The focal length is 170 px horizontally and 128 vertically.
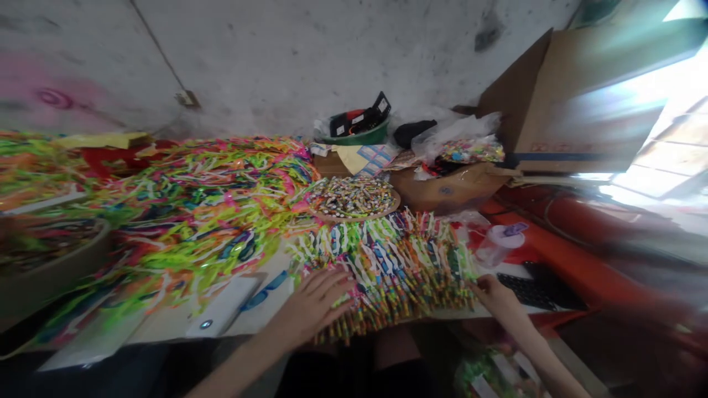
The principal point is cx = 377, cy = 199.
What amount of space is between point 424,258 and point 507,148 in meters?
0.676

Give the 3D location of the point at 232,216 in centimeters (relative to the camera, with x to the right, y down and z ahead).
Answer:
(-51.8, 8.0, 62.2)

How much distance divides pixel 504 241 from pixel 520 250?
0.840ft

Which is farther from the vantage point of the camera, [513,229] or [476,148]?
[476,148]

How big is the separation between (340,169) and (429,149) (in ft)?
1.379

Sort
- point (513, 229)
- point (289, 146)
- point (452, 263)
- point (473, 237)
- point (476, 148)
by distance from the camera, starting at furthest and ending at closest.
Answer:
1. point (289, 146)
2. point (473, 237)
3. point (476, 148)
4. point (452, 263)
5. point (513, 229)

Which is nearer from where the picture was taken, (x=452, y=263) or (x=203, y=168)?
(x=452, y=263)

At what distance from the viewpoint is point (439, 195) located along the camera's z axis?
653mm

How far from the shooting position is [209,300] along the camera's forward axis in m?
0.447

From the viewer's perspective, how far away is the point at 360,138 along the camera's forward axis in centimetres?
74.0

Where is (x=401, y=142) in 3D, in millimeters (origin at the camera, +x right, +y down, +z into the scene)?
(114, -363, 845)

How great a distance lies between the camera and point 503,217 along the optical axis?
82.5 cm

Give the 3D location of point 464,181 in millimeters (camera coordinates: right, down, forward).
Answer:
(305, -83, 610)

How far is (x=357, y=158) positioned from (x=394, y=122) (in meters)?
0.338

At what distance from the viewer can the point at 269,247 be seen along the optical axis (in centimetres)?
61.4

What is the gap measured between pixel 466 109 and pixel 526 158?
0.708 m

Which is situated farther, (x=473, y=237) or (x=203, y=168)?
(x=203, y=168)

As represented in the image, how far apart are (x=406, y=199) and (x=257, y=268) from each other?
2.057ft

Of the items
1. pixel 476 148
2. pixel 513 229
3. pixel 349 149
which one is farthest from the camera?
pixel 349 149

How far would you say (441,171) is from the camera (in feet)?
2.152

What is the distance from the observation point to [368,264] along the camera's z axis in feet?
1.480

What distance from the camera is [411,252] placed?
0.496 metres

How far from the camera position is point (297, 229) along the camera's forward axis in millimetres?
712
